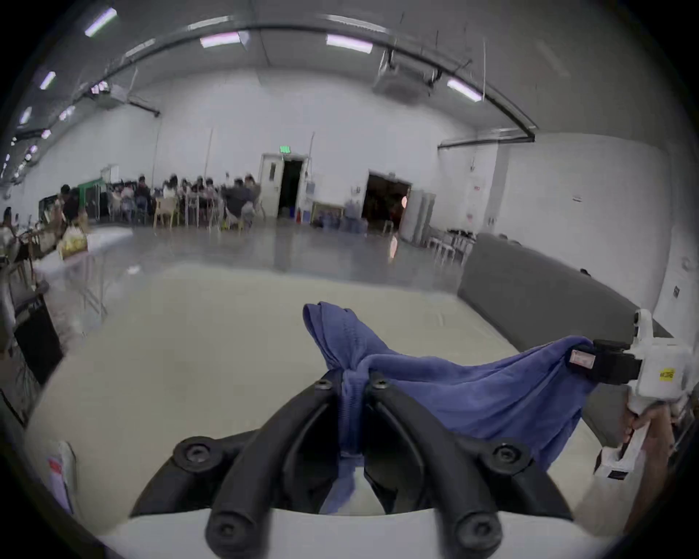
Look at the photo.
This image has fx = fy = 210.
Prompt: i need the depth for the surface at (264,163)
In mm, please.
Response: 5551 mm

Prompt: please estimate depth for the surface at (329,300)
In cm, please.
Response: 102.1 cm

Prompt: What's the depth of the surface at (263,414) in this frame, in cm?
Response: 41.2 cm

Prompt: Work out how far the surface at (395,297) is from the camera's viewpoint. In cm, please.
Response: 120.2 cm

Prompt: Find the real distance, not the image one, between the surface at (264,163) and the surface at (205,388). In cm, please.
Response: 690.8 cm

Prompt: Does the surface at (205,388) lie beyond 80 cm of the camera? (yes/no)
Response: no

